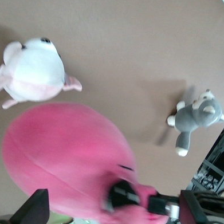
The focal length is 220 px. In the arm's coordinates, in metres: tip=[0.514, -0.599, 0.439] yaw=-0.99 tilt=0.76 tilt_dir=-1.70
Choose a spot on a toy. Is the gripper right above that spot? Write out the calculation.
Toy: at (63, 156)
Where the gripper would land: (20, 84)
Error right in the picture ~ 0.003 m
Error up in the picture ~ -0.049 m
Picture right, in the arm's axes = (cos(yaw), sin(yaw)) = (cos(-0.99), sin(-0.99)) = (0.549, -0.836)
Picture up, in the arm's axes = (-sin(yaw), cos(yaw)) = (0.836, 0.549)
Move = error right * picture right + error up * picture up = 0.003 * (0.549, -0.836) + (-0.049) * (0.836, 0.549) = (-0.039, -0.029) m
New position = tip + move = (0.514, -0.599) + (-0.039, -0.029) = (0.475, -0.628) m
Length of the move = sqrt((-0.039)**2 + (-0.029)**2) = 0.049 m
Lined up (within 0.02 m)? 0.049 >= 0.02, so no
